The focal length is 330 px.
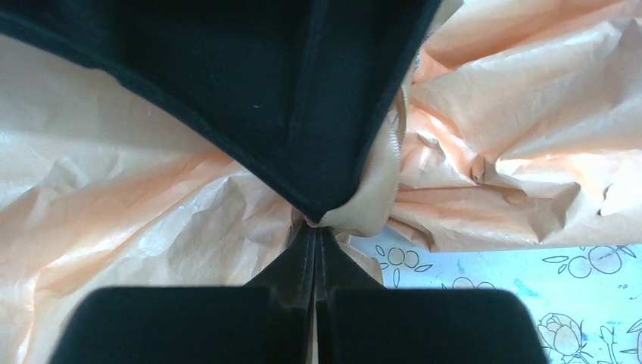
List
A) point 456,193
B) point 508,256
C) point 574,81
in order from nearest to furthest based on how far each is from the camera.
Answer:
point 574,81
point 456,193
point 508,256

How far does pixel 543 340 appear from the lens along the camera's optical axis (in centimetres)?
15.0

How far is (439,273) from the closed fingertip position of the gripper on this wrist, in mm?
70

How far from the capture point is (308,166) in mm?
91

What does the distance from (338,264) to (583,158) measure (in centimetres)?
8.3

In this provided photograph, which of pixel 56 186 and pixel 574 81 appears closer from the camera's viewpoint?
pixel 574 81

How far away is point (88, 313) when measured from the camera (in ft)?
0.104

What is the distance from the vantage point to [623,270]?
140 mm

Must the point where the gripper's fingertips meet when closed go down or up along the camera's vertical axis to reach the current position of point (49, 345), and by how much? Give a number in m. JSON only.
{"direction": "down", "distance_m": 0.046}

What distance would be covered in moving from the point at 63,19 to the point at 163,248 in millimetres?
98

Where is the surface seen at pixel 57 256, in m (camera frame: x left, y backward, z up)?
(0.107, -0.130, -0.029)

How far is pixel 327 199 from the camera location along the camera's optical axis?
3.92 inches

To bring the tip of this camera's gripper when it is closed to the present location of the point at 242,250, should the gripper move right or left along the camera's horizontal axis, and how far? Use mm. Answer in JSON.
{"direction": "left", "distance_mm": 33}

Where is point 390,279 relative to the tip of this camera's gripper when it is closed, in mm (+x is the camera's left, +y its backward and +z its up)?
(-39, -26, -32)

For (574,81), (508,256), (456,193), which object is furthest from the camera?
(508,256)

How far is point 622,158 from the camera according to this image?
9.6cm

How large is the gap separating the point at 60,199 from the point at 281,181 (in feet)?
0.318

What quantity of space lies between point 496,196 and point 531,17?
65 mm

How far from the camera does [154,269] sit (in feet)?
0.429

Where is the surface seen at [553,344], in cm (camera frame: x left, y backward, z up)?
(-10.7, -14.9, -7.4)

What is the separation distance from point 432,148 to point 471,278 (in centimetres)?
8.3

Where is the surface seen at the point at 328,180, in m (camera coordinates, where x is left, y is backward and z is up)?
(-0.002, -0.096, 0.002)

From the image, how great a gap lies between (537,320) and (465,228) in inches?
2.96

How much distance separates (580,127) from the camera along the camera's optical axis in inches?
3.79

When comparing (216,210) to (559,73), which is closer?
(559,73)

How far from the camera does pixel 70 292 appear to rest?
0.130 m

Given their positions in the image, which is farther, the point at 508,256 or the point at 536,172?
the point at 508,256
